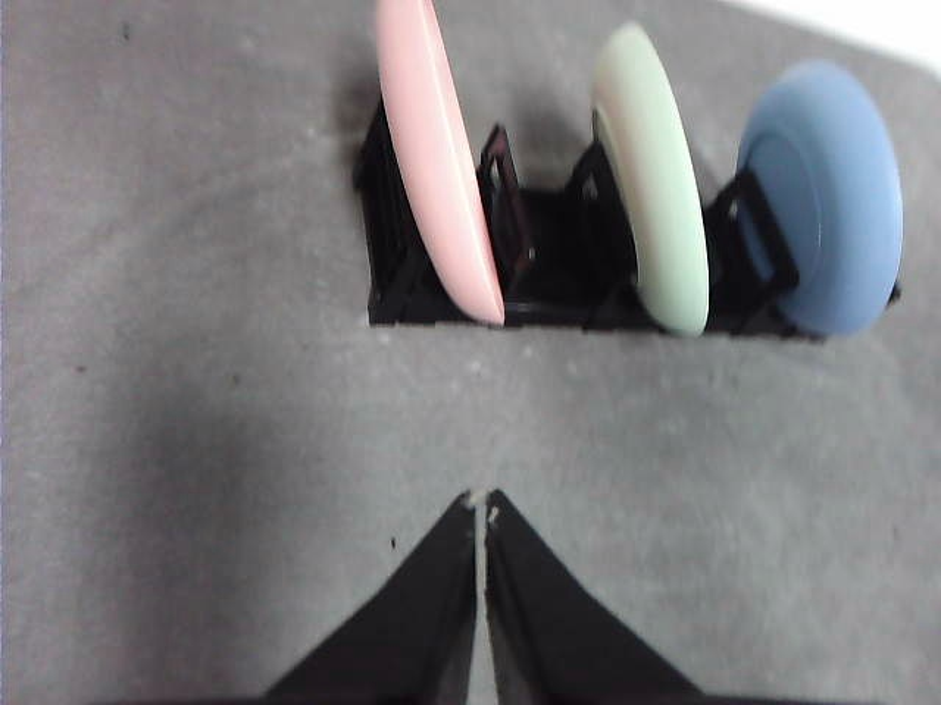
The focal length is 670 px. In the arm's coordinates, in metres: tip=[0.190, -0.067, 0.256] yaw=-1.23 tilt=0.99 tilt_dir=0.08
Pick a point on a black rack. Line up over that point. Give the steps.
Black rack: at (563, 250)
Where the gripper would land: (298, 685)
Gap right in the picture ≈ 0.146 m
Gap up in the picture ≈ 0.294 m
Picture right, in the arm's axes = (cos(yaw), sin(yaw)) = (cos(-1.23), sin(-1.23)) = (0.334, -0.942)
Picture up, in the arm's axes = (-sin(yaw), cos(yaw)) = (0.942, 0.334)
Move = gap right · picture right + gap up · picture up = 0.146 · (0.334, -0.942) + 0.294 · (0.942, 0.334) = (0.326, -0.039) m
New position = tip + move = (0.190, -0.067) + (0.326, -0.039) = (0.516, -0.106) m
Distance to move = √(0.326² + (-0.039)²) = 0.328 m
Lined up already (within 0.02 m)? 0.328 ≥ 0.02, so no
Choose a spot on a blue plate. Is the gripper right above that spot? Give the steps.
Blue plate: at (818, 150)
Where the gripper would land: (298, 685)
Gap right in the picture ≈ 0.249 m
Gap up in the picture ≈ 0.289 m
Picture right, in the arm's axes = (cos(yaw), sin(yaw)) = (cos(-1.23), sin(-1.23)) = (0.334, -0.942)
Picture up, in the arm's axes = (-sin(yaw), cos(yaw)) = (0.942, 0.334)
Move = gap right · picture right + gap up · picture up = 0.249 · (0.334, -0.942) + 0.289 · (0.942, 0.334) = (0.355, -0.138) m
New position = tip + move = (0.190, -0.067) + (0.355, -0.138) = (0.545, -0.205) m
Distance to move = √(0.355² + (-0.138)²) = 0.381 m
Lined up (within 0.02 m)? 0.381 ≥ 0.02, so no
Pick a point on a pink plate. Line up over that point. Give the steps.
Pink plate: at (422, 110)
Where the gripper would land: (298, 685)
Gap right in the picture ≈ 0.000 m
Gap up in the picture ≈ 0.214 m
Picture right, in the arm's axes = (cos(yaw), sin(yaw)) = (cos(-1.23), sin(-1.23)) = (0.334, -0.942)
Picture up, in the arm's axes = (-sin(yaw), cos(yaw)) = (0.942, 0.334)
Move = gap right · picture right + gap up · picture up = 0.000 · (0.334, -0.942) + 0.214 · (0.942, 0.334) = (0.202, 0.071) m
New position = tip + move = (0.190, -0.067) + (0.202, 0.071) = (0.392, 0.004) m
Distance to move = √(0.202² + 0.071²) = 0.214 m
Lined up already (within 0.02 m)? 0.214 ≥ 0.02, so no
